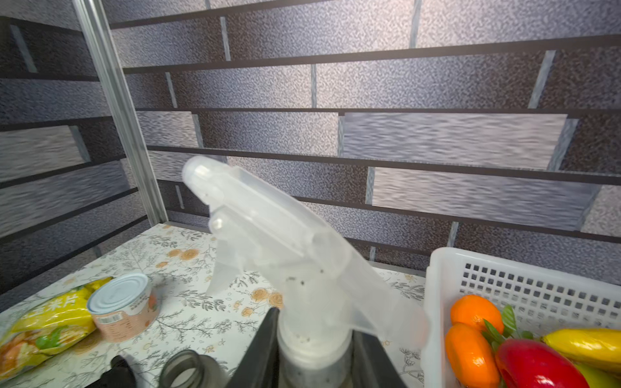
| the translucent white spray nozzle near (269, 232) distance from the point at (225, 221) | 0.019 m. |
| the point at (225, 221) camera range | 0.078 m. |
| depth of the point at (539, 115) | 0.335 m. |
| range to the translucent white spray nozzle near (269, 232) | 0.070 m. |
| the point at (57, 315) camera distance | 0.314 m. |
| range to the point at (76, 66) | 0.480 m. |
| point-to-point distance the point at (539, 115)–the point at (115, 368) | 0.691 m. |
